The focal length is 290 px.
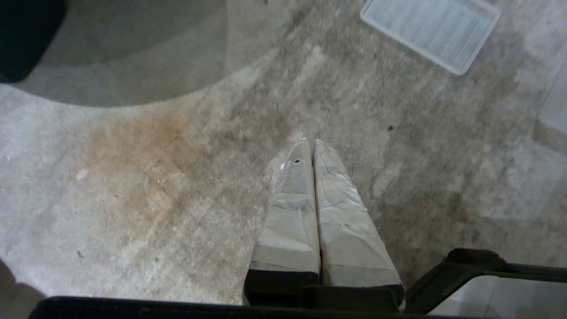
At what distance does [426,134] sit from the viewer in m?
0.61

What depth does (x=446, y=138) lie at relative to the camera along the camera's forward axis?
61.1cm

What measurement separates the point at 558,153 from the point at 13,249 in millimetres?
1178

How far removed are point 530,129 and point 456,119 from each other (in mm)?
159

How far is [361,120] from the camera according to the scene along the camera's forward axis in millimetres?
620

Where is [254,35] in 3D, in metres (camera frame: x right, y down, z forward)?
(-0.069, -0.295, 0.651)

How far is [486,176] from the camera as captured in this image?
0.60m

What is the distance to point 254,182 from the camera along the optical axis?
60.9cm

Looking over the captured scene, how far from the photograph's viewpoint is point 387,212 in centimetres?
59.5

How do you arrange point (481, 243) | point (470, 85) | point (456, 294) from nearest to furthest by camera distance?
1. point (456, 294)
2. point (481, 243)
3. point (470, 85)

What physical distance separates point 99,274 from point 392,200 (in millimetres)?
636

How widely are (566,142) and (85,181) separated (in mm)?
1038

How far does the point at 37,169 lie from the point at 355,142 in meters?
0.70

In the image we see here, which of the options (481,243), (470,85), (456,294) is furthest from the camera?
(470,85)

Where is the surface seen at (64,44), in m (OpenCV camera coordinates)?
(-0.514, -0.280, 0.661)

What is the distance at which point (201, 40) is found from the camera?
653 mm

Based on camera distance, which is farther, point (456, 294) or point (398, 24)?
point (398, 24)

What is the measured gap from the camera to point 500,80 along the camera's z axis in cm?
62.4

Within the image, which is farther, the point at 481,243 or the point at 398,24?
the point at 398,24

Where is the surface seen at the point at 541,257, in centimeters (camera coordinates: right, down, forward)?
(52.3, 18.8, 57.6)

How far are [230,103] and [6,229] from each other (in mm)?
553

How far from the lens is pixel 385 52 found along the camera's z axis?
2.095ft

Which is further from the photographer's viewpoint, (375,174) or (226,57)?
(226,57)
